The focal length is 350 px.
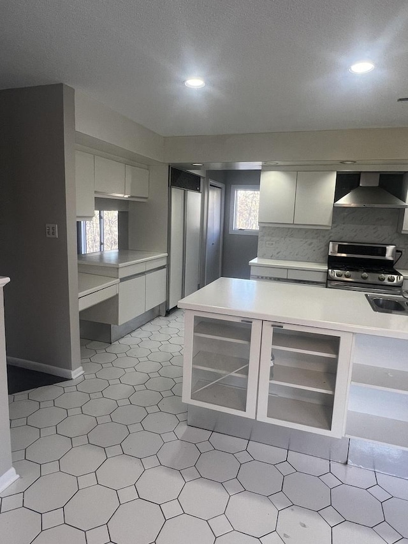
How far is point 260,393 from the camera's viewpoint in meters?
2.06

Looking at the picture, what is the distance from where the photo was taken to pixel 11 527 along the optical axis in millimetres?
1565

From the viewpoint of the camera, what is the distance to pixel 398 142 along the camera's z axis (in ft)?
11.4

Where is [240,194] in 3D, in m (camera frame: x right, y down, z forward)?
(0.68, -1.42, 6.50)

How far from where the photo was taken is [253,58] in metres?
2.05

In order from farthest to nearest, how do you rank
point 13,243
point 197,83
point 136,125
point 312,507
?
point 136,125 → point 13,243 → point 197,83 → point 312,507

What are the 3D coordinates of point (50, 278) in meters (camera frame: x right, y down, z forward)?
(-1.22, 0.05, 2.81)

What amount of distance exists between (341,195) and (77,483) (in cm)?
394

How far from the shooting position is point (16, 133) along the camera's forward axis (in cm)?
273

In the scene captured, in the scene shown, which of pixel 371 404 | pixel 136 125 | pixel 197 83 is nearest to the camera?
pixel 371 404

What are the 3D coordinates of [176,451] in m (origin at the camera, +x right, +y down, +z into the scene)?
(-0.17, 1.07, 2.11)

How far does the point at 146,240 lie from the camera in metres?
4.50

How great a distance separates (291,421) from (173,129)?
3094 mm

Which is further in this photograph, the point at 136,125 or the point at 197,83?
the point at 136,125

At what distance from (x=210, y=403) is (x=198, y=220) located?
350 centimetres

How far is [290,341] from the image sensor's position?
82.2 inches

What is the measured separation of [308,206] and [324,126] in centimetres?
97

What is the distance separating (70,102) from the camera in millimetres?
2643

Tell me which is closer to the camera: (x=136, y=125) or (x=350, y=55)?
(x=350, y=55)

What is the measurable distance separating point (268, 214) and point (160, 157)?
147 centimetres

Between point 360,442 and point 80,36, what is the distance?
2717 mm

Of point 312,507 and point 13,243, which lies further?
point 13,243

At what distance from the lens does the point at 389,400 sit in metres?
2.05
